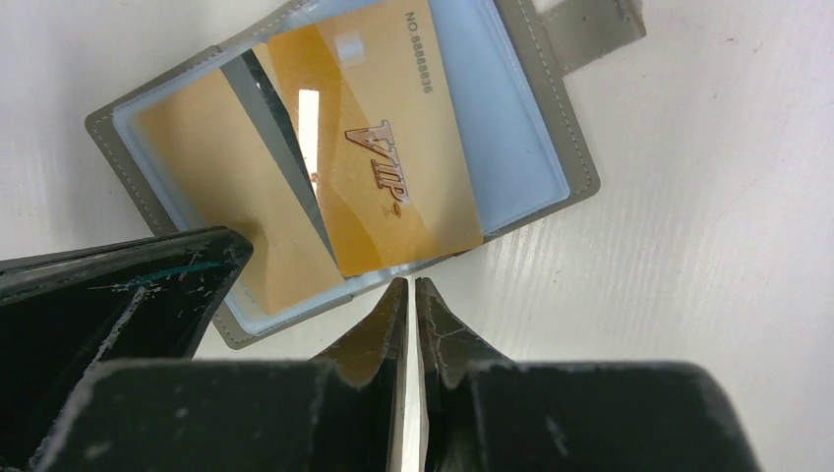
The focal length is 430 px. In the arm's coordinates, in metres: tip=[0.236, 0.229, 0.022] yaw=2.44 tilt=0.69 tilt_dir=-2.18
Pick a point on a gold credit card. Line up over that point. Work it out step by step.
Gold credit card: at (357, 74)
Spot straight below the gripper: (414, 271)
Offset right in the image ≈ -0.017 m
Offset up in the image ≈ 0.072 m
Image right, in the arm's axes = (cos(yaw), sin(yaw)) = (cos(2.44), sin(2.44)) = (-0.764, 0.645)
Image up, in the arm's axes = (-sin(yaw), cos(yaw)) = (-0.645, -0.764)
Move = offset right × image right + offset up × image up = -0.017 × (-0.764, 0.645) + 0.072 × (-0.645, -0.764) = (-0.033, -0.066) m
New position = tip + move = (0.236, 0.229) + (-0.033, -0.066) = (0.203, 0.163) m
Distance to move = √((-0.033)² + (-0.066)²) = 0.074 m
Lined up to begin with (within 0.02 m)? 0.074 ≥ 0.02, so no
